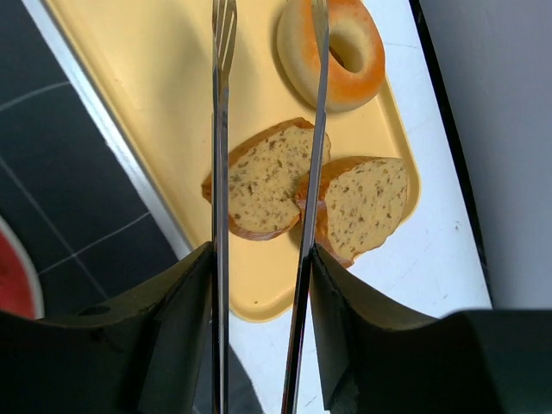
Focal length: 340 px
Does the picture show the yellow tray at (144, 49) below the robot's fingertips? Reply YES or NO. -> NO.
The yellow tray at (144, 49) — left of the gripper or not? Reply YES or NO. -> YES.
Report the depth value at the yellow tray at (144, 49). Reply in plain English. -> The distance between the lens and the yellow tray at (144, 49) is 0.224 m.
